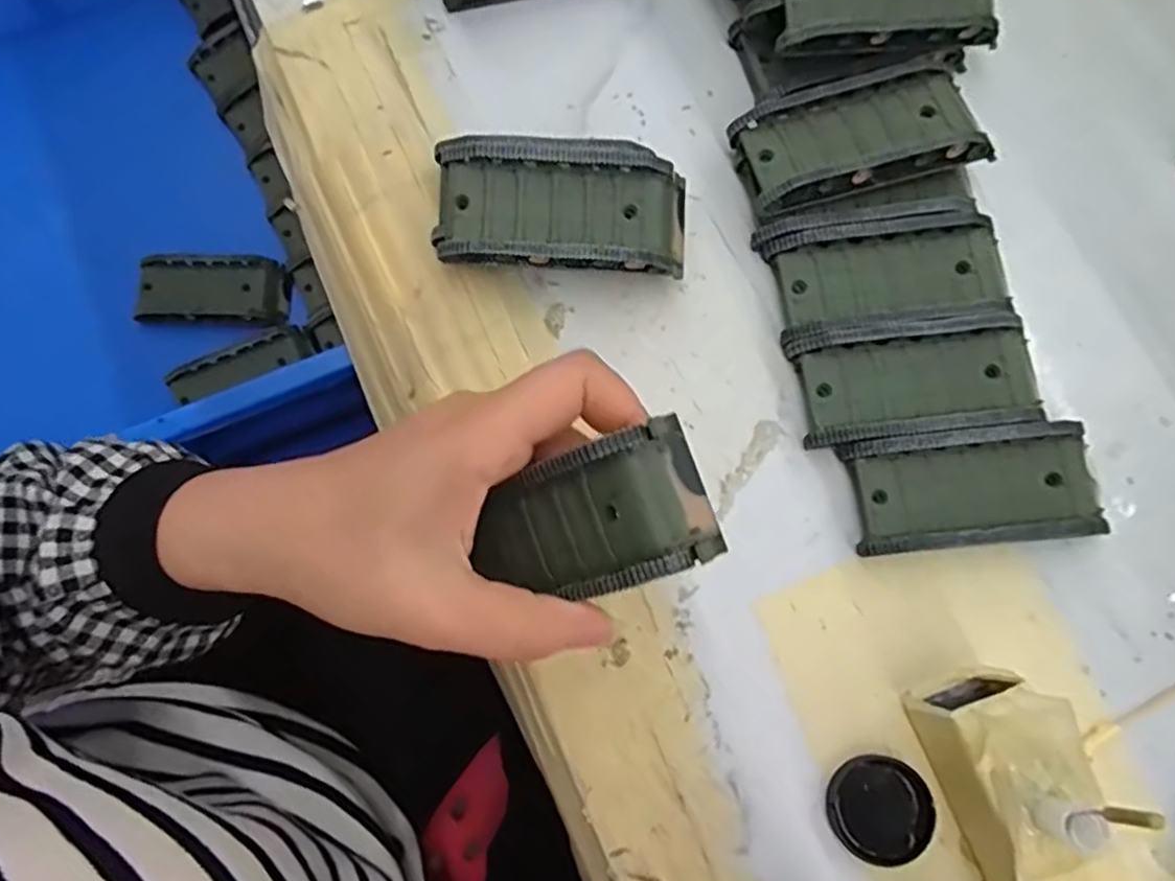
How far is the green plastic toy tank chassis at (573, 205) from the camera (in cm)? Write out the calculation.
Edges: (439, 193), (685, 210)
True size ≈ 9.9 cm
Apparent size = √((685 - 439)² + (210 - 193)²) = 247 px
Focal length ≈ 720 px
Depth = focal length · true size / apparent size = 720 · 9.9 / 247 = 28.9 cm
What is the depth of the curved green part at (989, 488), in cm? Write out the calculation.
Edges: (855, 502), (1092, 477)
True size ≈ 9.1 cm
Apparent size = √((1092 - 855)² + (502 - 477)²) = 238 px
Depth = focal length · true size / apparent size = 720 · 9.1 / 238 = 27.5 cm
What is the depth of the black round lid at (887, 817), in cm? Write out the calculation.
Edges: (880, 755), (880, 867)
True size ≈ 4.0 cm
Apparent size = 867 - 755 = 112 px
Depth = focal length · true size / apparent size = 720 · 4.0 / 112 = 25.7 cm
